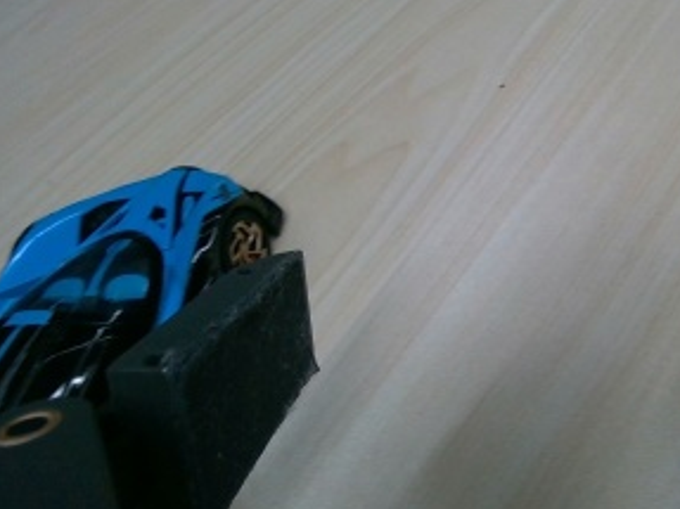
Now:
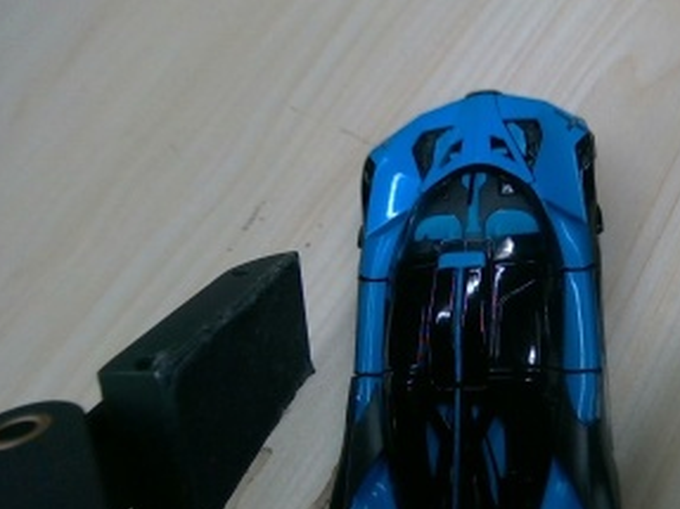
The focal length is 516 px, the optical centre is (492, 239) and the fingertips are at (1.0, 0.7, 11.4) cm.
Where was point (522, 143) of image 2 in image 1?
[186, 213]
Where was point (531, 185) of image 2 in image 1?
[164, 252]
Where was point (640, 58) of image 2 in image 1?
[355, 143]
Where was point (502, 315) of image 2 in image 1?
[35, 376]
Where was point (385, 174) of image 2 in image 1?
[42, 240]
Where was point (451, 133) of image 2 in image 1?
[127, 203]
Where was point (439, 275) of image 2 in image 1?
[3, 332]
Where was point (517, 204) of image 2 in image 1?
[141, 269]
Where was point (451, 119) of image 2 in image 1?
[136, 191]
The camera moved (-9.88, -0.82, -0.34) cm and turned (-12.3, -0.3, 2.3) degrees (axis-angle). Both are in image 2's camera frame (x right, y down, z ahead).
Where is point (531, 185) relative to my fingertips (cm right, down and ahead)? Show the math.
In image 1: (164, 252)
Lens distortion: small
Corrected for the turn = (164, 252) rotated by (12.3, 0.3, -2.3) degrees = (161, 154)
Disparity in x = 161 - 531 = -370 px
Pixels from centre = 161 - 492 = -331 px
Depth = (focal length × move right - pixels from centre × move ahead) / disparity = (516 × (-9.88) - (-331) × (-0.34)) / (-370) = (-5098.08 - 112.54) / (-370) = -5210.62 / (-370) = 14.1 cm
Right of the camera = (x - centre x) × depth / focal length = (531 - 492) × 14.1 / 516 = 1.1 cm
Down from the camera = (y - centre y) × depth / focal length = (185 - 239) × 14.1 / 516 = -1.5 cm
From the fingertips = (right, down, depth) - fingertips = (1.1, -1.5, 14.1) - (1.0, 0.7, 11.4) = (0.1, -2.2, 2.7) cm
Is that point where the fingertips would close? no
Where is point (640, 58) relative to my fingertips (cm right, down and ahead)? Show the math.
In image 1: (355, 143)
Lens distortion: small
Corrected for the turn = (355, 143) rotated by (12.3, 0.3, -2.3) degrees = (343, 28)
Disparity in x = 343 - 640 = -297 px
Pixels from centre = 343 - 492 = -149 px
Depth = (focal length × move right - pixels from centre × move ahead) / disparity = (516 × (-9.88) - (-149) × (-0.34)) / (-297) = (-5098.08 - 50.66) / (-297) = -5148.74 / (-297) = 17.3 cm
Right of the camera = (x - centre x) × depth / focal length = (640 - 492) × 17.3 / 516 = 5.0 cm
Down from the camera = (y - centre y) × depth / focal length = (58 - 239) × 17.3 / 516 = -6.1 cm
From the fingertips = (right, down, depth) - fingertips = (5.0, -6.1, 17.3) - (1.0, 0.7, 11.4) = (4.0, -6.8, 5.9) cm
Is that point where the fingertips would close? no
